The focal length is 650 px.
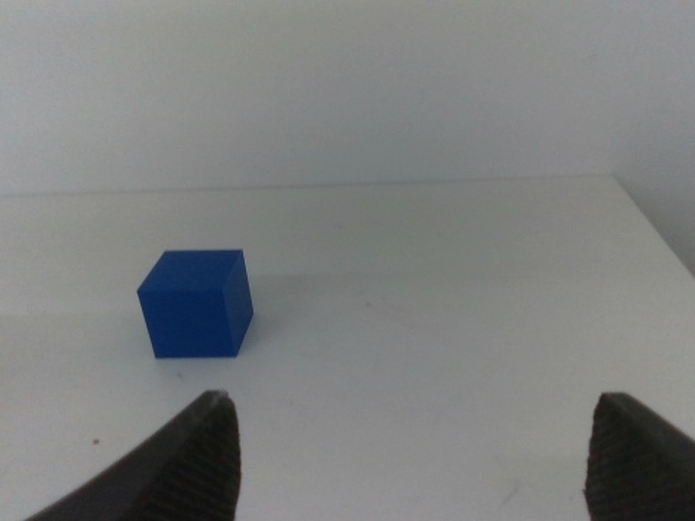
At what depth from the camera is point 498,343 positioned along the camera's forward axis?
40.9cm

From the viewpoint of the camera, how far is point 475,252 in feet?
1.67

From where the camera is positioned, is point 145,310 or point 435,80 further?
point 435,80

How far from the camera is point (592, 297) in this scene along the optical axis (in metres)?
0.45

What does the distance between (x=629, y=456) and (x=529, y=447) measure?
0.819 ft

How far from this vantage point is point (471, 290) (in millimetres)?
465

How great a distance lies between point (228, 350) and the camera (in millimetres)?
414

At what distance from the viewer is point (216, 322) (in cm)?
40.3

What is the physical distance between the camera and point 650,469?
3.64 inches

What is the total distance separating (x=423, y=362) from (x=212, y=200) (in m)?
0.31

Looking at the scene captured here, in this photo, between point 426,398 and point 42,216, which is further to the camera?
point 42,216

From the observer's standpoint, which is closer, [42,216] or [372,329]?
[372,329]

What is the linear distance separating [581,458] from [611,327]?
118mm

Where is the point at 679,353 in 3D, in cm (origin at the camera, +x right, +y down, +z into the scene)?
(20.1, 5.7, 38.9)

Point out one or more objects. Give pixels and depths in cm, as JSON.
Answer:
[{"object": "blue cube", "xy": [196, 303], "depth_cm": 39.6}]

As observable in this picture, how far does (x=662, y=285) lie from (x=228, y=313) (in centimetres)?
29.9

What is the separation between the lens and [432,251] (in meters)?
0.52

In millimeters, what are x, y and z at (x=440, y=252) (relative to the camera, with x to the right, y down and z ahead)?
(74, -6, 513)
